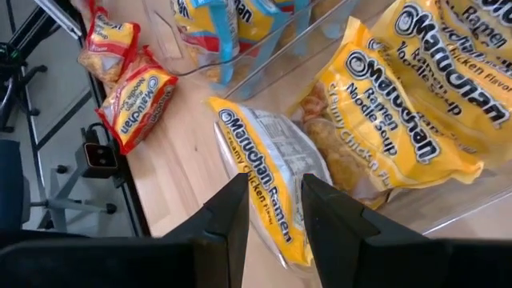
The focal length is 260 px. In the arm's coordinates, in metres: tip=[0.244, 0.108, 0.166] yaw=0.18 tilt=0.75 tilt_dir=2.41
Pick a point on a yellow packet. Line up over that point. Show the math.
Yellow packet: pixel (272, 168)
Going straight down, the gripper lands at: (352, 195)
Offset right in the image ≈ -0.033 m
Offset up in the image ≈ 0.017 m
Image right, in the arm's axes = (cos(yaw), sin(yaw)) = (cos(0.18), sin(0.18)) = (0.984, 0.179)
Image up, in the arm's axes = (-sin(yaw), cos(yaw)) = (-0.179, 0.984)
Move = offset right * image right + offset up * image up = -0.033 * (0.984, 0.179) + 0.017 * (-0.179, 0.984) = (-0.036, 0.011) m
Goal = tip + move = (0.244, 0.108) + (-0.036, 0.011) = (0.208, 0.119) m
Length of the move = sqrt((-0.036)^2 + 0.011^2) = 0.038 m
Lined up before moving (within 0.02 m)? 0.038 >= 0.02, so no
